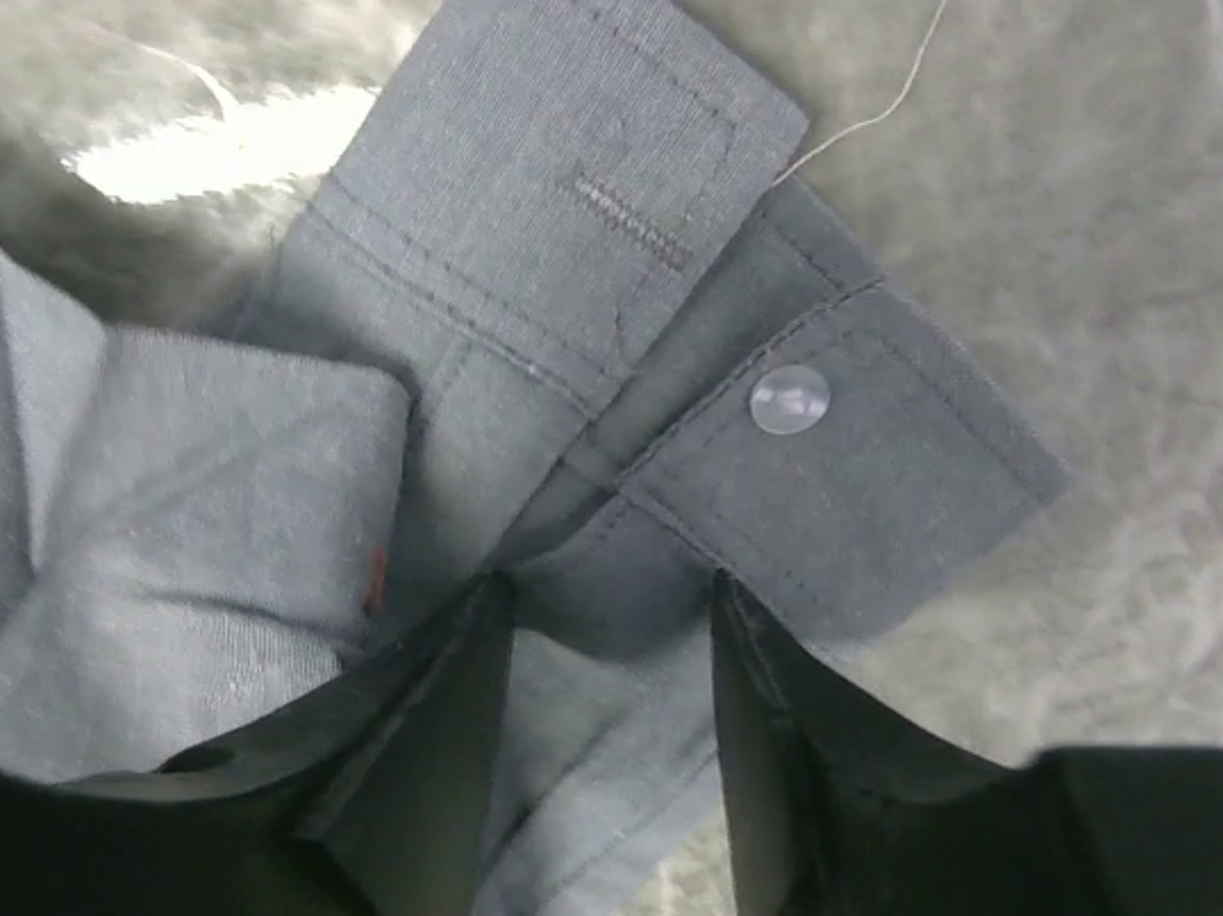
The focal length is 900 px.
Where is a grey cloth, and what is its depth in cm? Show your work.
Position in the image: (553, 242)
Endpoints: (73, 772), (761, 77)
Size in the image = √((761 − 73)² + (772 − 77)²) = 978 px
Real size ≈ 12.8 cm
Distance from the camera = focal length × real size ÷ size in the image = 900 × 12.8 ÷ 978 = 11.8 cm
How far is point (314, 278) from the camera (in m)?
0.123
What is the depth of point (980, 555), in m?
0.146
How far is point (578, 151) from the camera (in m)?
0.118
